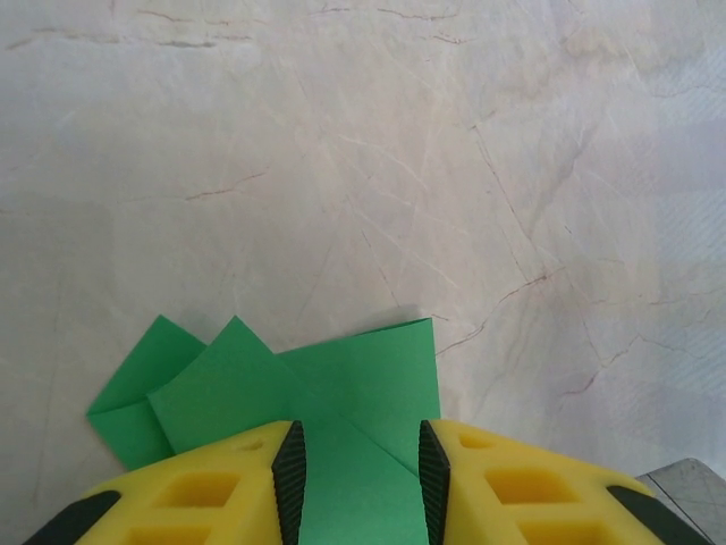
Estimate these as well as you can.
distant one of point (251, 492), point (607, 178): Point (607, 178)
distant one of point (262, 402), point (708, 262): Point (708, 262)
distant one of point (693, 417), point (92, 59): Point (693, 417)
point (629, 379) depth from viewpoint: 19.5 centimeters
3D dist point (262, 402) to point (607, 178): 16.4 centimeters
